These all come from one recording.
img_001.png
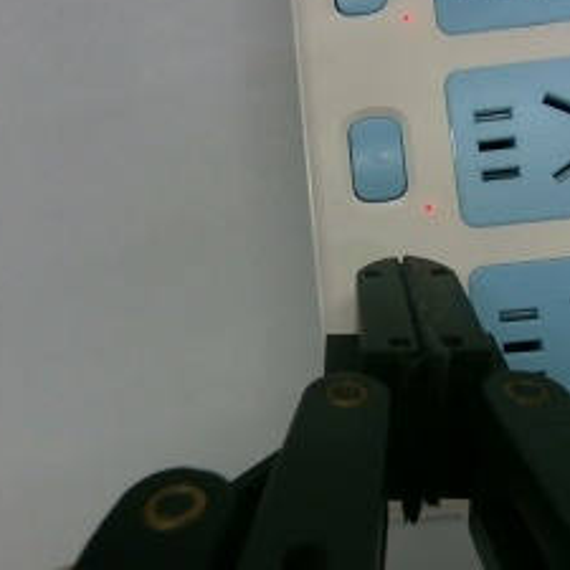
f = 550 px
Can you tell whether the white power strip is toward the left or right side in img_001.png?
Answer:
right
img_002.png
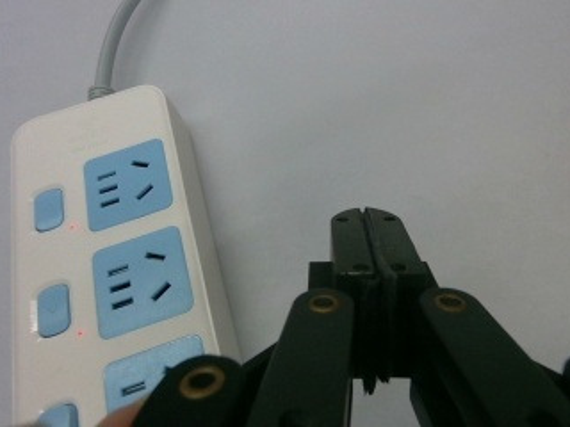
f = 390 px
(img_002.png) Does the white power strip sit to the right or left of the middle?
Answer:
left
